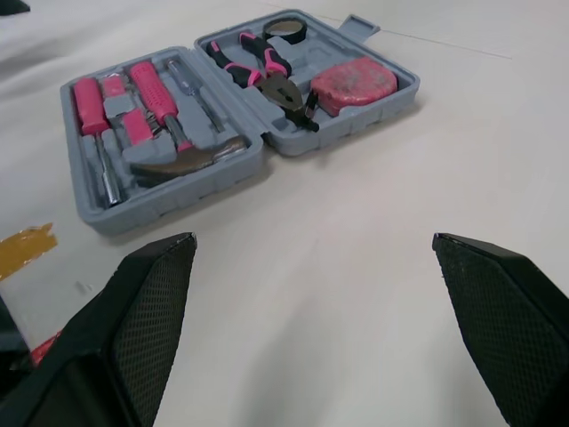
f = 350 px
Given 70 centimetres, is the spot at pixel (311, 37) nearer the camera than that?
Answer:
Yes
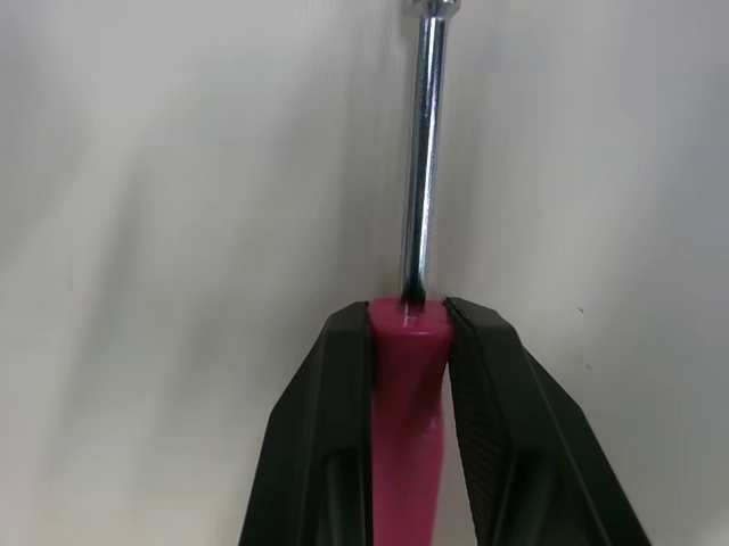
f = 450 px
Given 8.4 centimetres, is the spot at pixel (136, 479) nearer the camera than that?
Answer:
No
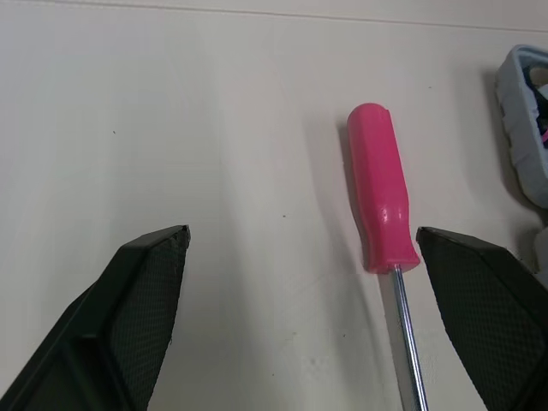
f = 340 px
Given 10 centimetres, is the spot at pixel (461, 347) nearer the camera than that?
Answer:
Yes
